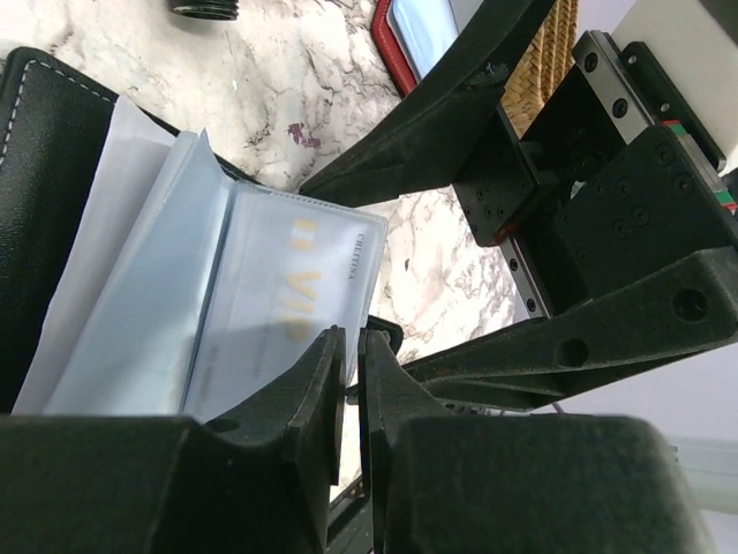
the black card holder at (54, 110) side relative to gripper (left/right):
Left.
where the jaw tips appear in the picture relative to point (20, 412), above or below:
Above.
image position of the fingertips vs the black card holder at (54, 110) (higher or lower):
Lower.
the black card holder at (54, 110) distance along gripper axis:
2.8 centimeters.
